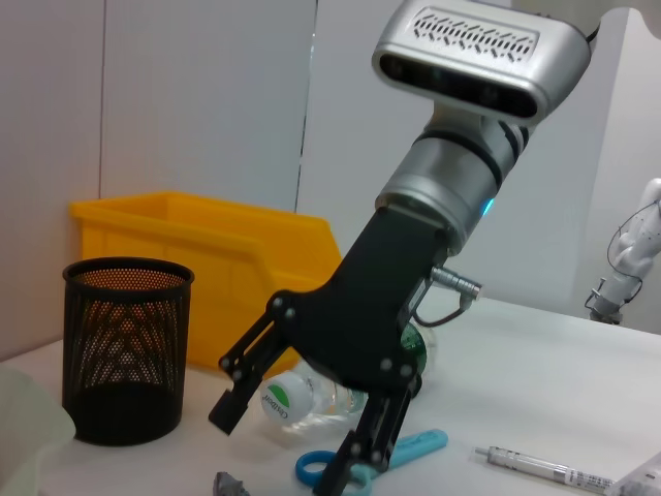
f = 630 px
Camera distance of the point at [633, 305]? Somewhere near 250.3 centimeters.
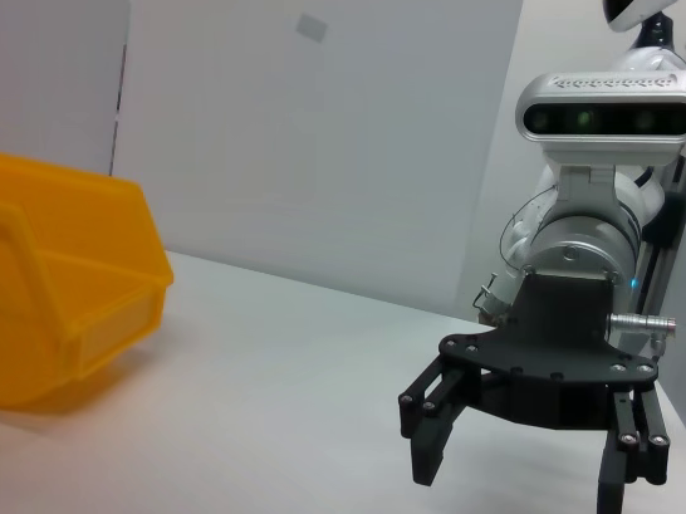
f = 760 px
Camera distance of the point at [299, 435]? Somewhere near 46.6 centimeters.
